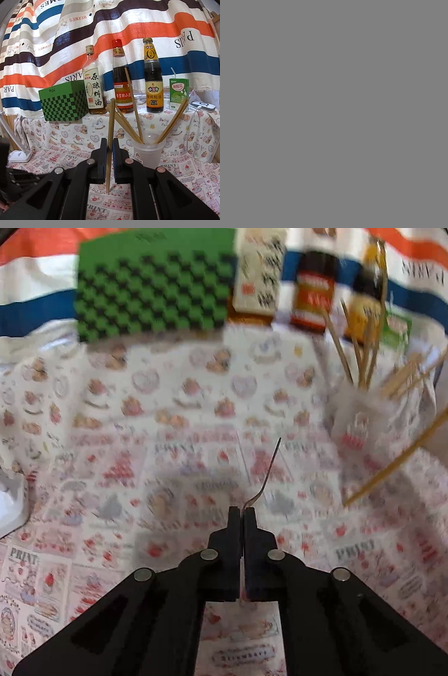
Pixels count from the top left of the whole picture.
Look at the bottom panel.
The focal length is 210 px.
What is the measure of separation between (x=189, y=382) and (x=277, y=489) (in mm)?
172

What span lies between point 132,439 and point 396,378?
0.416 metres

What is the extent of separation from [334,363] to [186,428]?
247 millimetres

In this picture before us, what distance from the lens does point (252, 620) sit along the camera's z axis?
11.6cm

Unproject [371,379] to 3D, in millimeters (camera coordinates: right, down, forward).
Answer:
(257, -130, 290)

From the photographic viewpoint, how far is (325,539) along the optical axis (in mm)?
171

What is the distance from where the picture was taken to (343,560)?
0.502 ft

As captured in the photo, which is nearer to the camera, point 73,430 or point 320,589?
point 320,589

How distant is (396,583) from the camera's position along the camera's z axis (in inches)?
4.80

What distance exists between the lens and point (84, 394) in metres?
0.236

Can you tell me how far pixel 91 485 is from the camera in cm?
20.7

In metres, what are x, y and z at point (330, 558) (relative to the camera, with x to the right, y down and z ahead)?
(0.094, 0.096, 0.155)

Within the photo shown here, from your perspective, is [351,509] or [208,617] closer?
[208,617]

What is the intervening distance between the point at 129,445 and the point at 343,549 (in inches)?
11.16

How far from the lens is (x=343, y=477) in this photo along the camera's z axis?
0.793 feet

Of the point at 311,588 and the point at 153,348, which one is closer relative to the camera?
the point at 311,588

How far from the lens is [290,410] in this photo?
1.045ft
